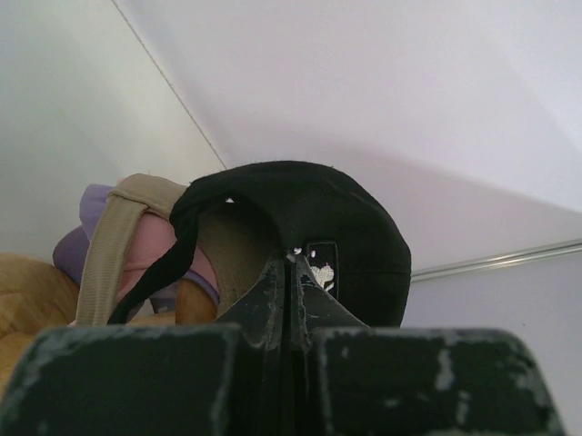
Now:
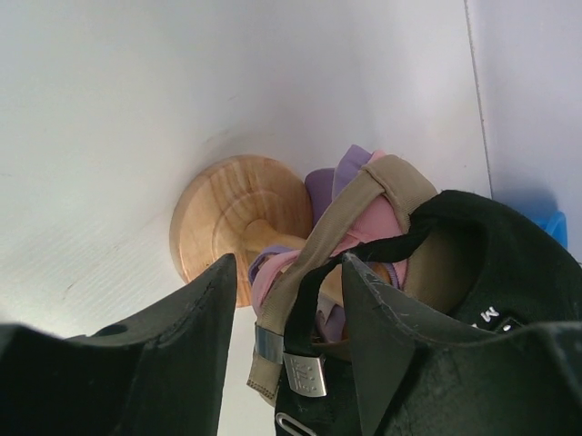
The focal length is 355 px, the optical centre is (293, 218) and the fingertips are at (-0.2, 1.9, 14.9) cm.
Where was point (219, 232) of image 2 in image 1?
out of view
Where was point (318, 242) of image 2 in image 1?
[94, 297]
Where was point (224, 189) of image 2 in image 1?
out of view
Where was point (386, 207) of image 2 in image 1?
[157, 221]
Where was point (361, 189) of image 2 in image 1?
[119, 214]
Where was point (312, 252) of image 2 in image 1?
[92, 313]
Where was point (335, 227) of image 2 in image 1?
[105, 267]
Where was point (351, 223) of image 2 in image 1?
[125, 254]
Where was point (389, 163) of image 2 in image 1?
[138, 180]
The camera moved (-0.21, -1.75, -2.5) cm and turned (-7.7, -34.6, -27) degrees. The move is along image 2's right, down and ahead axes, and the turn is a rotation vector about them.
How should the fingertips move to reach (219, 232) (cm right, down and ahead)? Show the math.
In image 1: out of view, so can't triangulate
Depth by eye ≈ 33.3 cm
Right of the camera = (x - centre x) · depth / focal length = (219 - 293) · 33.3 / 355 = -6.9 cm
Down from the camera = (y - centre y) · depth / focal length = (232 - 218) · 33.3 / 355 = 1.3 cm
From the fingertips = (right, down, depth) - fingertips = (-6.9, 1.3, 33.3) - (-0.2, 1.9, 14.9) = (-6.7, -0.6, 18.4) cm
Is that point where the fingertips would close? no
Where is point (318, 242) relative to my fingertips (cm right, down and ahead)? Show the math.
In image 1: (94, 297)
Lens distortion: small
With the camera's turn undone = (94, 297) rotated by (7.7, 34.6, 27) degrees = (319, 203)
Shift in y = 203 - 242 = -39 px
Pixels from centre = 203 - 218 = -15 px
Depth = (focal length · move down - pixels from centre · move ahead) / shift = (355 · (-1.75) - (-15) · (-2.5)) / (-39) = (-621.25 - 37.5) / (-39) = -658.75 / (-39) = 16.9 cm
Right of the camera = (x - centre x) · depth / focal length = (318 - 293) · 16.9 / 355 = 1.2 cm
Down from the camera = (y - centre y) · depth / focal length = (242 - 218) · 16.9 / 355 = 1.1 cm
From the fingertips = (right, down, depth) - fingertips = (1.2, 1.1, 16.9) - (-0.2, 1.9, 14.9) = (1.4, -0.8, 2.0) cm
Is that point where the fingertips would close? no
